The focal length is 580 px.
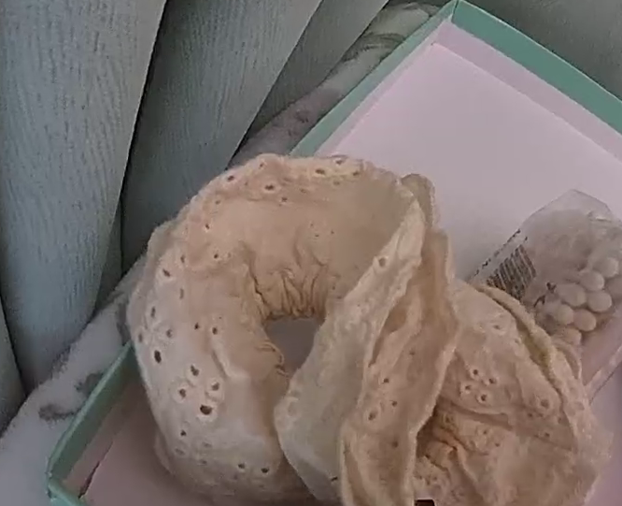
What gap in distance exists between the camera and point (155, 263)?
10.9 cm

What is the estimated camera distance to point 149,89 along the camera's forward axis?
0.154 meters

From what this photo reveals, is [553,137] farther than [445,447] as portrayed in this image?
Yes

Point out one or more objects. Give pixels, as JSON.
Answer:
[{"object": "cream lace scrunchie", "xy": [360, 346]}]

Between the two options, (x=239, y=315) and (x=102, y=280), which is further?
(x=102, y=280)

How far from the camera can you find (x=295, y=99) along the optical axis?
23.0 centimetres

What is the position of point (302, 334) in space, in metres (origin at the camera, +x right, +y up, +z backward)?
(-0.002, -0.021, -0.145)

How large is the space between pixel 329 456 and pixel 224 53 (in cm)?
10.5

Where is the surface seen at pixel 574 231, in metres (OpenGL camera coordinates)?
(0.076, 0.009, -0.155)

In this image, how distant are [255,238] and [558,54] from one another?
0.828 ft

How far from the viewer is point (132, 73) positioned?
111 millimetres

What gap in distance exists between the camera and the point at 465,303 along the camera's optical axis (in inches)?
4.62

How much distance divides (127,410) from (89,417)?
0.98 inches

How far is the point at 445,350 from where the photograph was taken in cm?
10.1

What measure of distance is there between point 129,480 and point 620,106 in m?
0.292

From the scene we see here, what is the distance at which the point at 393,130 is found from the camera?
233mm

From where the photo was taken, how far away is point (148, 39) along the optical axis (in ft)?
0.360

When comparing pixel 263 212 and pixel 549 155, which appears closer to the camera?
pixel 263 212
